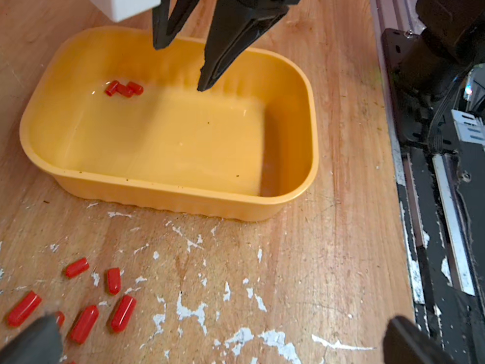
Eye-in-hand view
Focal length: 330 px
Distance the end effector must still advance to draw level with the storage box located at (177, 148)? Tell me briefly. Roughly 9.5 inches ahead of the tips.
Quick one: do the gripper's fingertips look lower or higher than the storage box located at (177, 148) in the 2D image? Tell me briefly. The gripper's fingertips are lower in the 2D image.
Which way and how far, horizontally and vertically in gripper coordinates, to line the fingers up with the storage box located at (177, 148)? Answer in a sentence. Go 1.6 inches to the left and 2.8 inches down.
